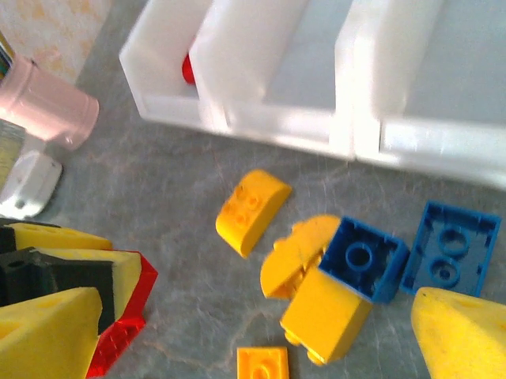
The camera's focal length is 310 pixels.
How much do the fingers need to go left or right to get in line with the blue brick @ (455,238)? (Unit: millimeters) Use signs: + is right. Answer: 100
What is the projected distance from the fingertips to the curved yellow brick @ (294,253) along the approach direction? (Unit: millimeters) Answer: 78
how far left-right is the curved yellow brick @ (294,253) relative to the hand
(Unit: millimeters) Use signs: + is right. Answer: 22
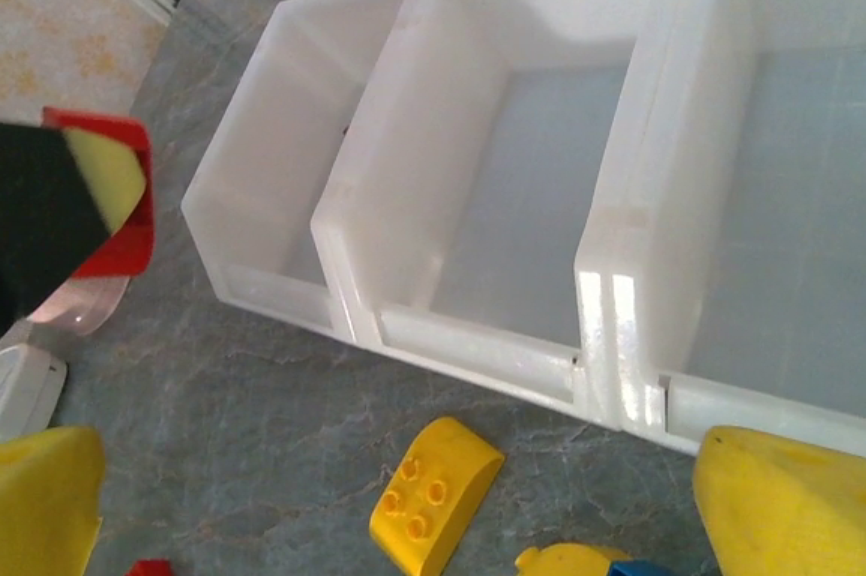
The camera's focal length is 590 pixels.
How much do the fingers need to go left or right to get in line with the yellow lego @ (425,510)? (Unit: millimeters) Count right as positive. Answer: 10
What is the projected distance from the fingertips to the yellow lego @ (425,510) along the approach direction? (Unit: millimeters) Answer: 94
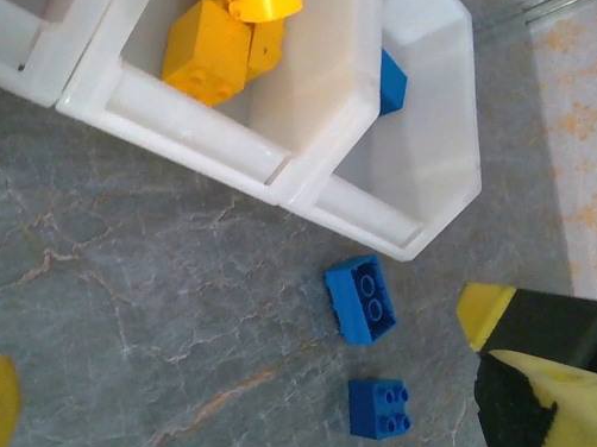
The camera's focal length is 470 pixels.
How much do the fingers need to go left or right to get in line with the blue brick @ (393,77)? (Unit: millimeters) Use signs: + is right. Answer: 106
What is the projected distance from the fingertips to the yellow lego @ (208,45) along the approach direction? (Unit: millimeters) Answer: 166
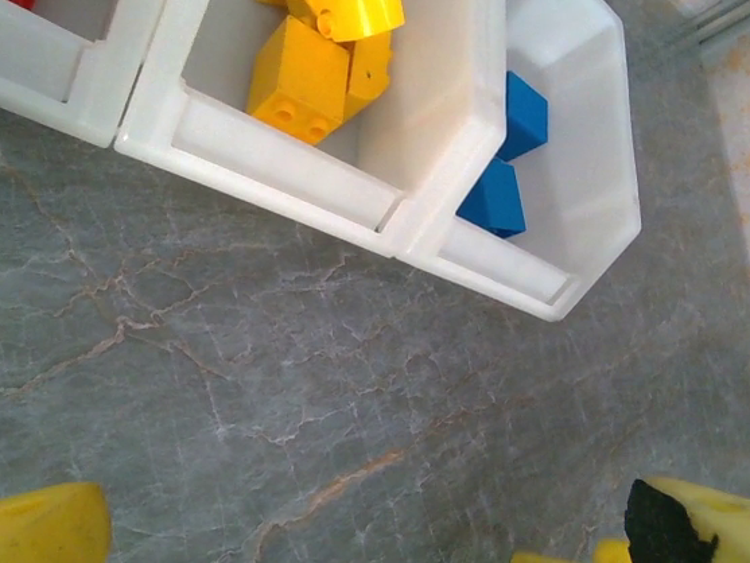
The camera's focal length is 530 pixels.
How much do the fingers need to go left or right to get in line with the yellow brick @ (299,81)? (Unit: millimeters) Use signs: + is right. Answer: -27
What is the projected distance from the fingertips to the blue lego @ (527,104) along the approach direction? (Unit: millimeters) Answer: 270
